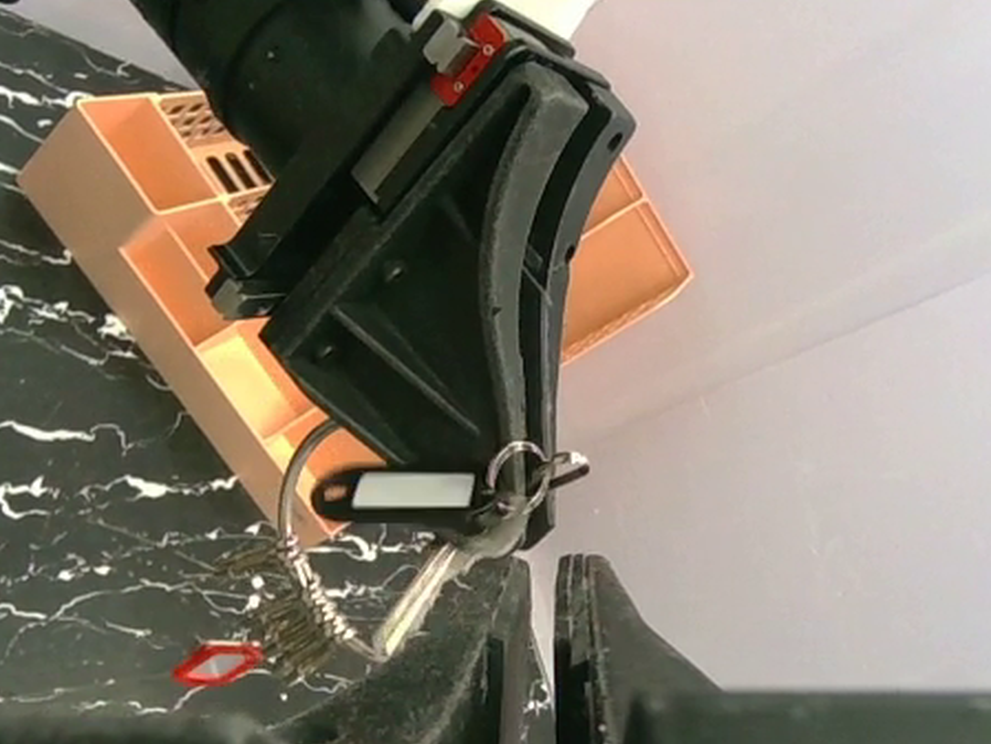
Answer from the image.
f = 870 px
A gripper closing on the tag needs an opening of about 0.6 inches.
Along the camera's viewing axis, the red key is 22.5 inches out.
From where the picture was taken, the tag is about 9.2 inches away.
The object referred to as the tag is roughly 2.0 inches long.
